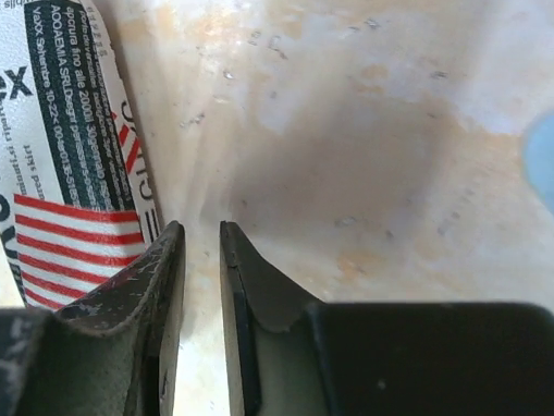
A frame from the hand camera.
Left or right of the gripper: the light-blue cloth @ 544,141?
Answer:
right
